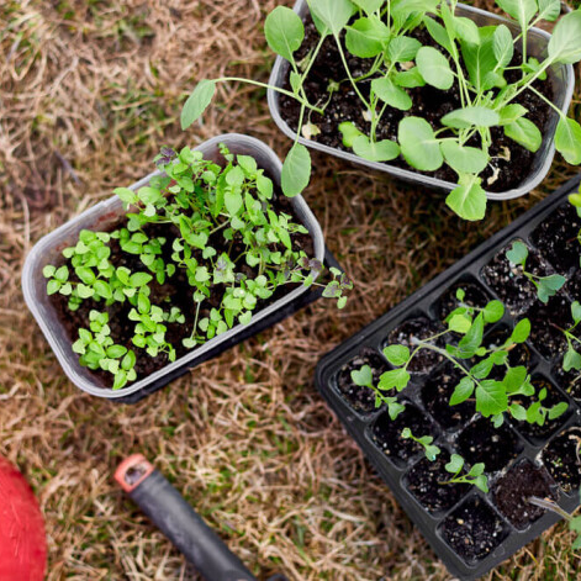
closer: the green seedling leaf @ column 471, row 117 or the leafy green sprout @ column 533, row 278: the green seedling leaf
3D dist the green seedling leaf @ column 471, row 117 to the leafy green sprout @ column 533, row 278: 189 mm
